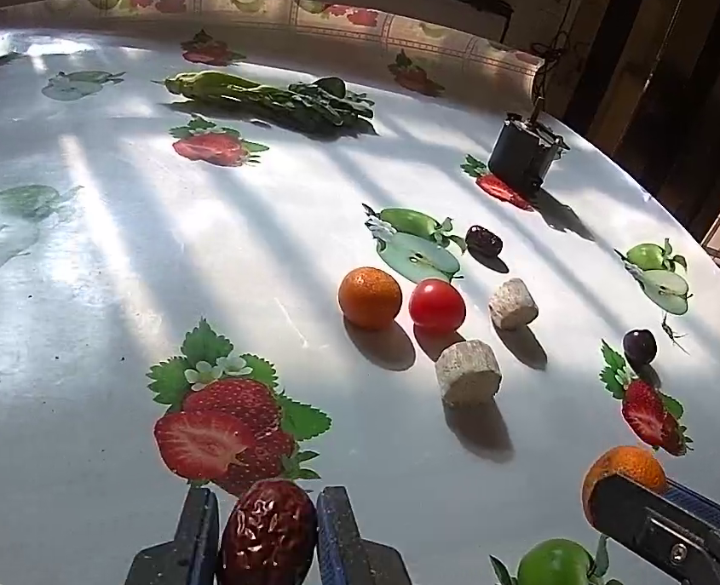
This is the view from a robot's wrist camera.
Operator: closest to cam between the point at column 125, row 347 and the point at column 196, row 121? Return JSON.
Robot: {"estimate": "point at column 125, row 347"}
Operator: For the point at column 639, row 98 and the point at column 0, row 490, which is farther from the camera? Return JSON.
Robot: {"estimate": "point at column 639, row 98"}
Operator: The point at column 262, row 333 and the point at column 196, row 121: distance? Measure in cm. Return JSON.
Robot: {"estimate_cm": 25.4}
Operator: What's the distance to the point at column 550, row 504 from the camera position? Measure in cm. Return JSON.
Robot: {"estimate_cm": 22.6}
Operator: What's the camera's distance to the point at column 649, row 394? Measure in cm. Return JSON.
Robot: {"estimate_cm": 31.6}
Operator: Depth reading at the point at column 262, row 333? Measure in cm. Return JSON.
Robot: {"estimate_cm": 25.3}
